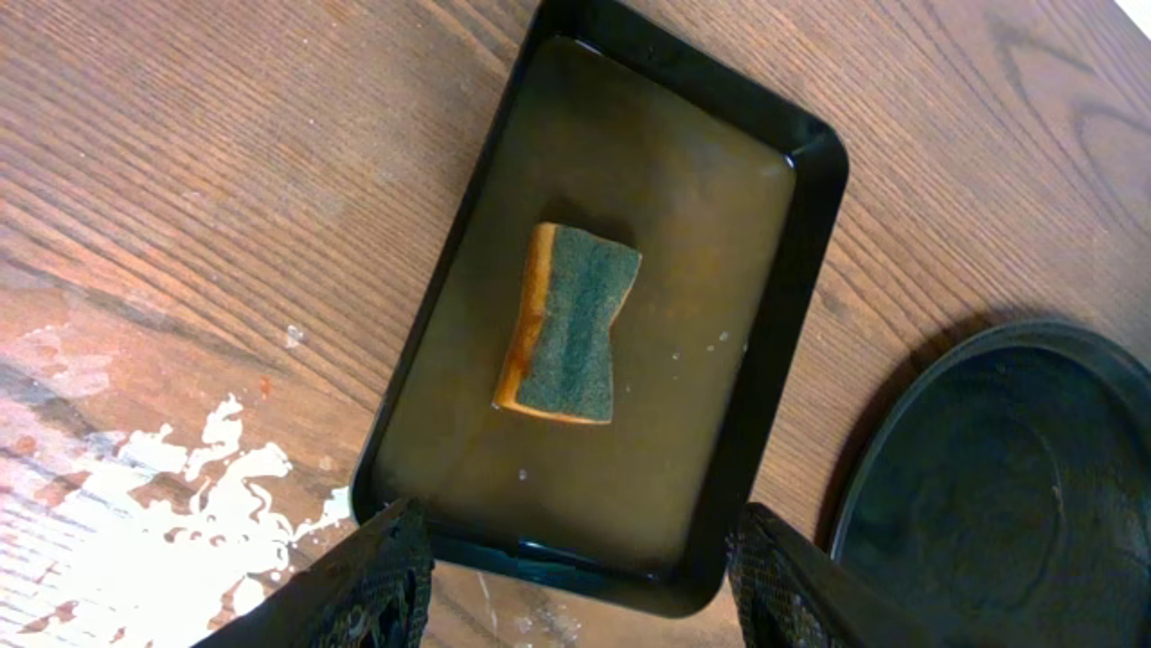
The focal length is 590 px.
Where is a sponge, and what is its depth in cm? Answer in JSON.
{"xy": [581, 269], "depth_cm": 28.1}
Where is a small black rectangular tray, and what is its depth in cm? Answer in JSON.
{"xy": [666, 53], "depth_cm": 29.7}
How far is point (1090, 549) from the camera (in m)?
0.43
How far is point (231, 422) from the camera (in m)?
0.26
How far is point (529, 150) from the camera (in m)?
0.30
